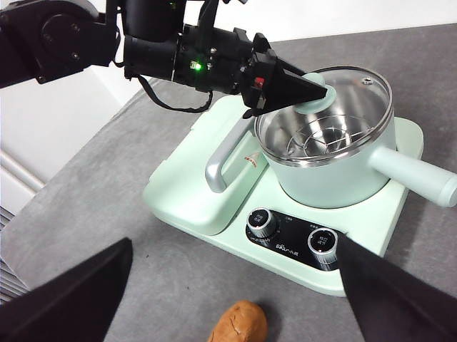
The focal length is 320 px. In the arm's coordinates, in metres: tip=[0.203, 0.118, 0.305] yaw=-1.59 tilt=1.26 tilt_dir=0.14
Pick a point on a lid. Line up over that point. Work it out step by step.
Lid: pixel (298, 135)
Spot straight below the gripper: below the image
Gap right in the image: about 0.016 m
Gap up in the image: about 0.242 m
Image right, in the arm's axes = (cos(yaw), sin(yaw)) = (cos(-1.59), sin(-1.59)) = (-0.019, -1.000)
Image up, in the arm's axes = (-sin(yaw), cos(yaw)) = (1.000, -0.019)
Move = gap right * image right + gap up * image up = 0.016 * (-0.019, -1.000) + 0.242 * (1.000, -0.019) = (0.242, -0.021) m
Goal = tip + move = (0.203, 0.118) + (0.242, -0.021) = (0.445, 0.097) m
Distance to move = sqrt(0.242^2 + (-0.021)^2) = 0.243 m
Already lined up (within 0.02 m)? 0.243 >= 0.02, so no
